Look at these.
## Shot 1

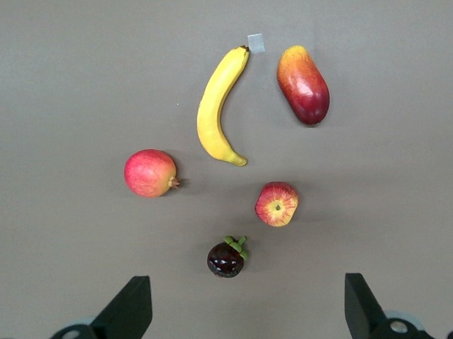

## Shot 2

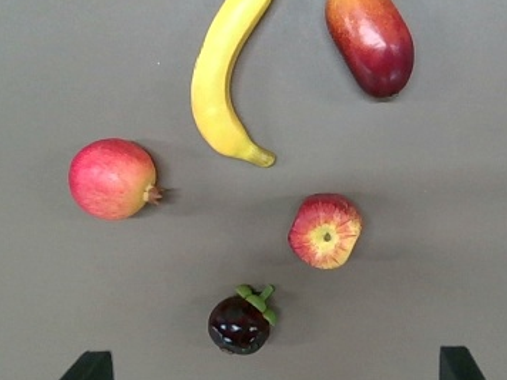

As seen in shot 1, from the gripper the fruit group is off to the right.
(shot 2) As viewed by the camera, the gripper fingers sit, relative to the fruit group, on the left.
